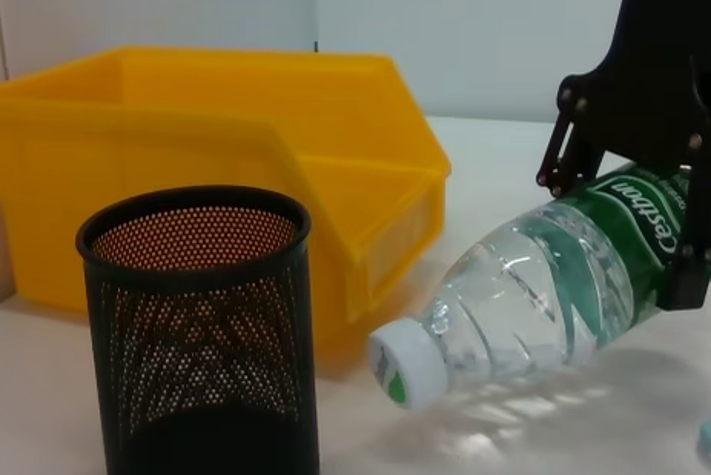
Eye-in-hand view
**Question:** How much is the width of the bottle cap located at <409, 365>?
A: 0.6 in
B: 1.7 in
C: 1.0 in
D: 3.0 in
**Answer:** C

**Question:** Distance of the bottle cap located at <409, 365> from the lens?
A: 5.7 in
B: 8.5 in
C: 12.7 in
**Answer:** C

